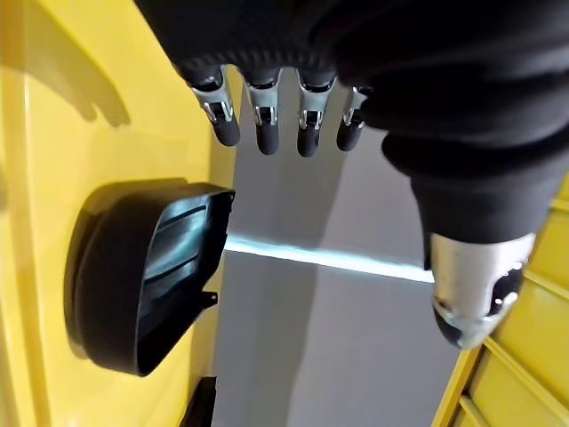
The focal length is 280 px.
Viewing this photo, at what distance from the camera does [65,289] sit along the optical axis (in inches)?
6.81

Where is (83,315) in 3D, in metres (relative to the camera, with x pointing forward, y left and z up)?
(0.185, 0.137, -0.057)

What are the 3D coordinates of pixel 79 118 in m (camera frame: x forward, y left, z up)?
(0.155, 0.117, 0.062)

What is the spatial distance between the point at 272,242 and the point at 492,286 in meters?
0.655

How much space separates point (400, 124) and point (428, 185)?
0.017 meters

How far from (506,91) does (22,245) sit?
7.79 inches

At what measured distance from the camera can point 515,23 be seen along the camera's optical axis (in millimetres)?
42

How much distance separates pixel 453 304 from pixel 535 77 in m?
0.064

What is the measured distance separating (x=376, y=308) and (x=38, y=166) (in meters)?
0.766

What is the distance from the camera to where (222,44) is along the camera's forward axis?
78 millimetres

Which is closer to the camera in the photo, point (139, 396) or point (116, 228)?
point (116, 228)

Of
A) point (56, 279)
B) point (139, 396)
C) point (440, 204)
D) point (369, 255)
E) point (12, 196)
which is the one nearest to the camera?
point (440, 204)

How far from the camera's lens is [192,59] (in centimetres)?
8.6

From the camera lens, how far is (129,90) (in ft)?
0.649

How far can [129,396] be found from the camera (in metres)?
0.285

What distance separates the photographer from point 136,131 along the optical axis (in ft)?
0.709

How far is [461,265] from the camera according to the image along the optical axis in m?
0.077

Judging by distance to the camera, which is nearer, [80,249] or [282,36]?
[282,36]

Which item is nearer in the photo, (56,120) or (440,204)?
(440,204)

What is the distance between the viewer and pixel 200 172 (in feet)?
1.318

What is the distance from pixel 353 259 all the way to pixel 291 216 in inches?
7.88

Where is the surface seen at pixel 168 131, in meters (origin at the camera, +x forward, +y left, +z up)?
(0.272, 0.118, 0.096)

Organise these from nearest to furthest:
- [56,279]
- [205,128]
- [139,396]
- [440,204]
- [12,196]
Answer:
[440,204], [12,196], [56,279], [139,396], [205,128]
